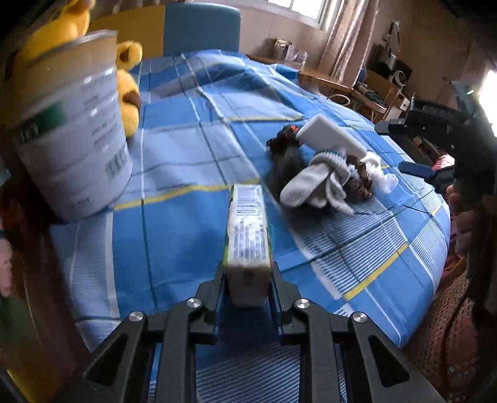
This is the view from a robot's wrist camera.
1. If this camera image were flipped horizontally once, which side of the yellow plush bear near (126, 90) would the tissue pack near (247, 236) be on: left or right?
left
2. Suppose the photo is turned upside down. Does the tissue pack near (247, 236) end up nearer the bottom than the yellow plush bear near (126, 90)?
no
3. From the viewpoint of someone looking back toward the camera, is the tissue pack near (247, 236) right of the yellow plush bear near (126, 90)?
no
